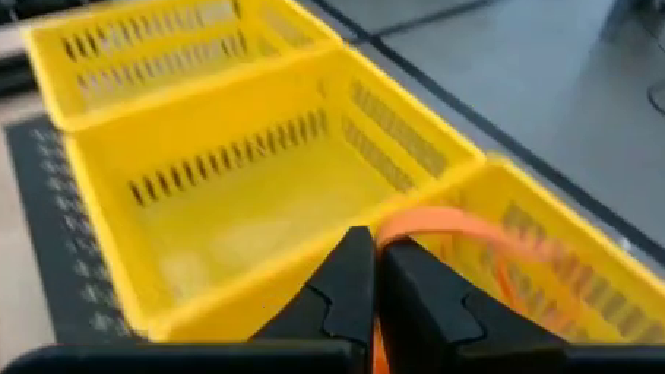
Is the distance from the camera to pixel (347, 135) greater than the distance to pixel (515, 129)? no
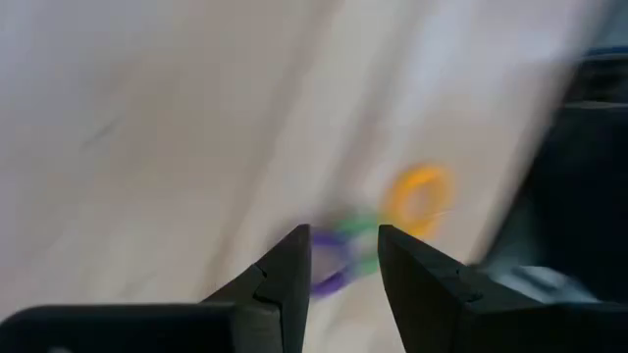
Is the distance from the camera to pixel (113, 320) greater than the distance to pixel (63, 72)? no
